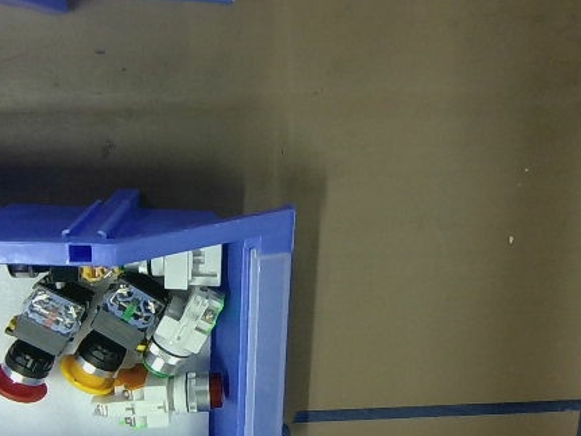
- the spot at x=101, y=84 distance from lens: 40.4 cm.
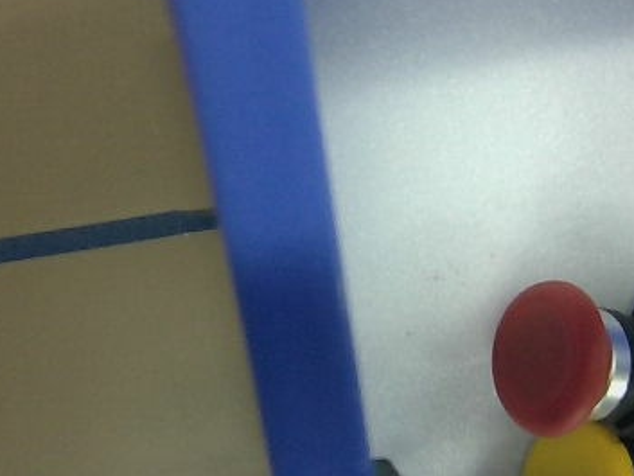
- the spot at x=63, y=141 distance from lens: 29.8 cm.
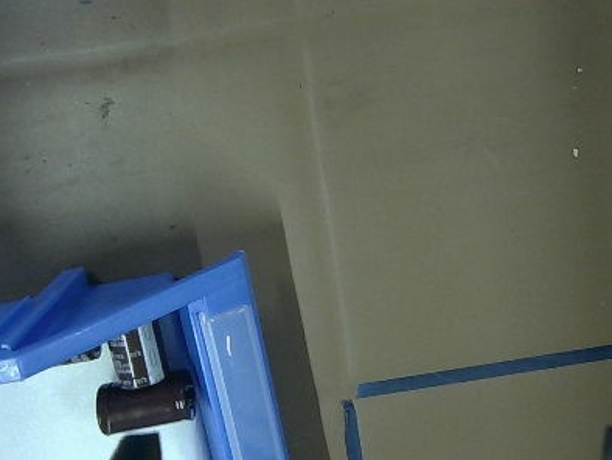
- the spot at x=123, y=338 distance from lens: 40.2 cm.
